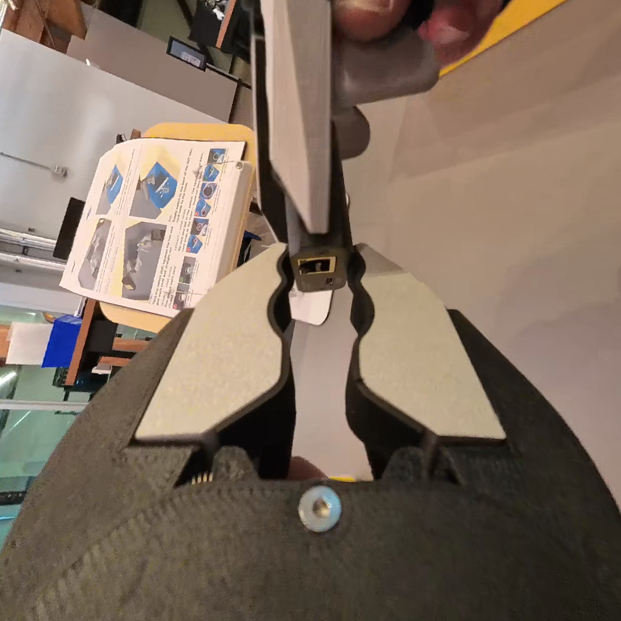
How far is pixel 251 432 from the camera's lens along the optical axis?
0.072 m

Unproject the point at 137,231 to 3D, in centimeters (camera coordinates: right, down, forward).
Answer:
(-28.4, -13.4, 55.1)

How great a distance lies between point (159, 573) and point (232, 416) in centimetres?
2.5

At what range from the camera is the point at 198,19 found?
232.9 cm

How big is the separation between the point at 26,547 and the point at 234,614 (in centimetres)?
3.3

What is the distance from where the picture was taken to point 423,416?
67 millimetres

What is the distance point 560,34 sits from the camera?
25.3 centimetres

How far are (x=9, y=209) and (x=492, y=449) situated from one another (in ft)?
16.943

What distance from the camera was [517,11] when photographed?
0.887 ft

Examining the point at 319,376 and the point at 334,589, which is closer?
the point at 334,589

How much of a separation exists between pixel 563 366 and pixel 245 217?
0.420 meters

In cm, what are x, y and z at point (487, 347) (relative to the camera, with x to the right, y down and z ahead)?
(4.2, 0.8, 8.0)

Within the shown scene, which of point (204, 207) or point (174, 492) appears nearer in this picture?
point (174, 492)

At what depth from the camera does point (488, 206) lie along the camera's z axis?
29.7cm

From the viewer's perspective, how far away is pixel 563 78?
0.813 feet

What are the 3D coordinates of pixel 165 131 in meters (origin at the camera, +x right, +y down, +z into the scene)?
(-0.245, -0.306, 0.548)

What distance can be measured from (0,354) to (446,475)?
3078 mm

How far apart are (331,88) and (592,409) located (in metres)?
0.246

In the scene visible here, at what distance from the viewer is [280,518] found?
0.052 meters

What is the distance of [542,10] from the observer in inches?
10.39
